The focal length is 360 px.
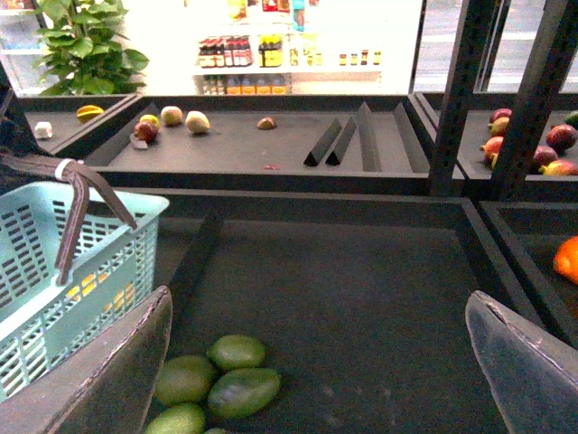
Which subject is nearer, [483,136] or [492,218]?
[492,218]

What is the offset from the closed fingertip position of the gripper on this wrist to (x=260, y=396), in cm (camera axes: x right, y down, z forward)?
(-4.5, 20.3, 36.2)

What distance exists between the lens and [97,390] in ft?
0.219

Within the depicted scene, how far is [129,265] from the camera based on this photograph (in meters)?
0.517

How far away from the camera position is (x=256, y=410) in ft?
1.525

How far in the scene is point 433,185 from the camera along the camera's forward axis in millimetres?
820

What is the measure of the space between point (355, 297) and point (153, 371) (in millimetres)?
597

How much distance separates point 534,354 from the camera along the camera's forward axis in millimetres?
75

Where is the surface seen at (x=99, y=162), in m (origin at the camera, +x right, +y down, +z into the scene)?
(-0.629, -0.197, 1.189)

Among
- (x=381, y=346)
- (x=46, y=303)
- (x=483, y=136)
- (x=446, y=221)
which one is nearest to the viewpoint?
(x=46, y=303)

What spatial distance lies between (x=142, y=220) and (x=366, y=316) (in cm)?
39.6

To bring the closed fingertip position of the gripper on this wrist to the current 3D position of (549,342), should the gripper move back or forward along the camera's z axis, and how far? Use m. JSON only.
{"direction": "back", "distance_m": 0.024}

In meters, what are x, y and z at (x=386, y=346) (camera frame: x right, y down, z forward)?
(0.155, 0.198, 0.568)

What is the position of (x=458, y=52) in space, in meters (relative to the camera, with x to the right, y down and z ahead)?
(0.313, -0.312, 0.660)

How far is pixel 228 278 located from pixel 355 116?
3.466 feet

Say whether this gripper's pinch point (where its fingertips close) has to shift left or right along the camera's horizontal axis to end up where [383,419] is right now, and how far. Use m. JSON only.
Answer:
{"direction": "right", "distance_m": 0.117}

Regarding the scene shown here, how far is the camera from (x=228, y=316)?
2.040 feet

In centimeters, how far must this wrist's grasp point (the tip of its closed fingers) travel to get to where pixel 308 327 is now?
52.4

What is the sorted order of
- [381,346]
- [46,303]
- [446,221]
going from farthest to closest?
1. [446,221]
2. [381,346]
3. [46,303]

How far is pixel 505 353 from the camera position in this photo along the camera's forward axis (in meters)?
0.084

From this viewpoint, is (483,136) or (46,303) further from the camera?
(483,136)

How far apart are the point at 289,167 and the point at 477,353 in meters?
1.044

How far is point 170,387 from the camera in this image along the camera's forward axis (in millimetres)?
464

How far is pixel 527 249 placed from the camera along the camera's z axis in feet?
2.473

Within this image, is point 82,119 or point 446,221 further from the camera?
point 82,119

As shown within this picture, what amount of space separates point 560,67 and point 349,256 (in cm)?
51.7

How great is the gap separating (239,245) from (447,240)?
46.1 centimetres
